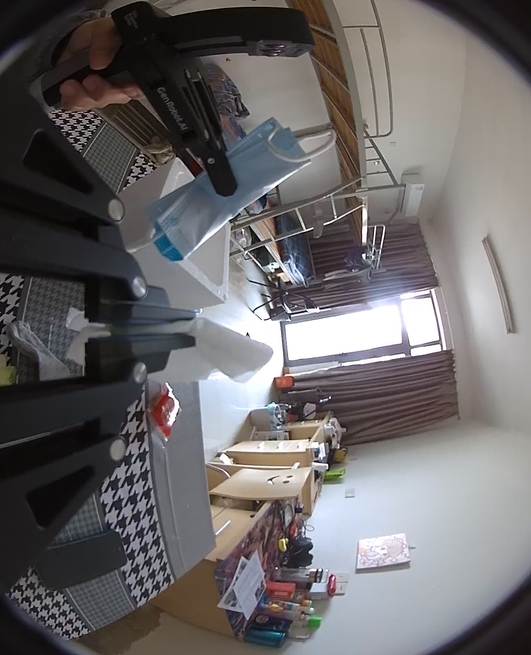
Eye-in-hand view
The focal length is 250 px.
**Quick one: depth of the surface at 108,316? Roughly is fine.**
7 cm.

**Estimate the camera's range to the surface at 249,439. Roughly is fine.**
245 cm.

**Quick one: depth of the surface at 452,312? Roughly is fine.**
298 cm.

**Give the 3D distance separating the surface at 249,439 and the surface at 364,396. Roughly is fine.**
190 cm.

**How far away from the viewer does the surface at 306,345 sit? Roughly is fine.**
396 cm.

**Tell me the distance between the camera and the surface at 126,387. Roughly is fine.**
7 cm.

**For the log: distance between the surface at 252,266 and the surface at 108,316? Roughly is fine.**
339 cm.

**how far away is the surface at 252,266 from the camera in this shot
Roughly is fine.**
335 cm.

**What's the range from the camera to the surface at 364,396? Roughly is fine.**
333 cm.

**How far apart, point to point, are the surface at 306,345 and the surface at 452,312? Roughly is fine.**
250 cm.

